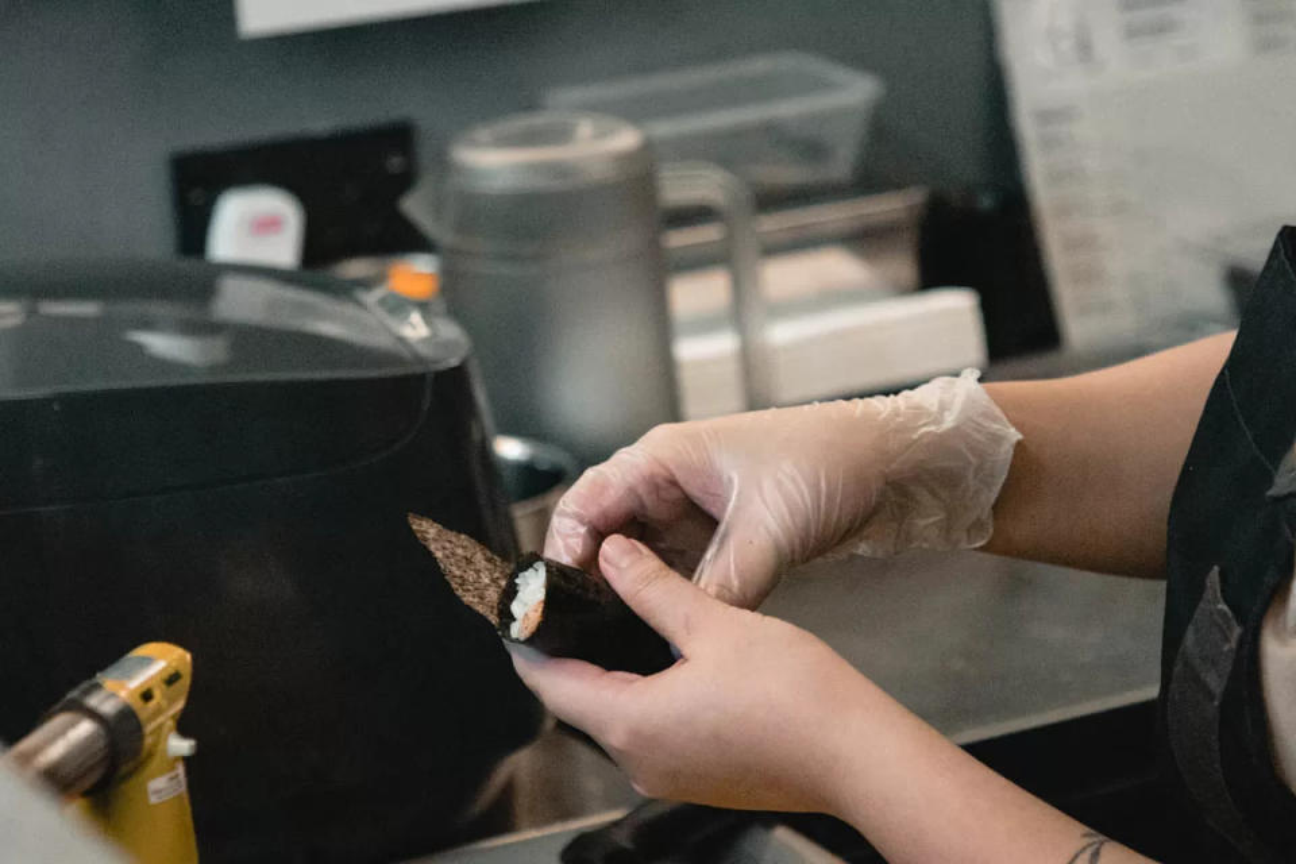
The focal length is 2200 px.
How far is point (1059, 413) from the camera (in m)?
0.96
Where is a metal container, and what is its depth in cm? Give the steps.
Pixel: (575, 272)
Edge pixels: (513, 118), (643, 431)
Span in pixels = sqrt((643 - 513)**2 + (431 - 118)**2) = 339 px
Real span ~ 19.2 cm
Distance from the camera = focal length * real span / span in pixels = 2200 * 19.2 / 339 = 124.6 cm
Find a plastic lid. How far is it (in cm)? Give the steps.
Pixel: (547, 151)
Edge pixels: (450, 159), (644, 146)
Span in pixels = sqrt((644 - 450)**2 + (159 - 146)**2) = 194 px
Real span ~ 11.0 cm
Distance from the camera = focal length * real span / span in pixels = 2200 * 11.0 / 194 = 124.7 cm
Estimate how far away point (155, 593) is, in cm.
86.8
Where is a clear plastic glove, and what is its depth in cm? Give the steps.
Pixel: (795, 488)
Edge pixels: (548, 532), (1010, 451)
Span in pixels = sqrt((1010 - 548)**2 + (532 - 451)**2) = 469 px
Real span ~ 19.7 cm
Distance from the camera = focal length * real span / span in pixels = 2200 * 19.7 / 469 = 92.4 cm
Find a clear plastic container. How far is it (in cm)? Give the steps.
Pixel: (747, 116)
Edge pixels: (544, 97), (868, 124)
Span in pixels = sqrt((868 - 544)**2 + (124 - 97)**2) = 325 px
Real span ~ 22.2 cm
Distance from the camera = focal length * real span / span in pixels = 2200 * 22.2 / 325 = 150.3 cm
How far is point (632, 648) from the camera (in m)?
0.86
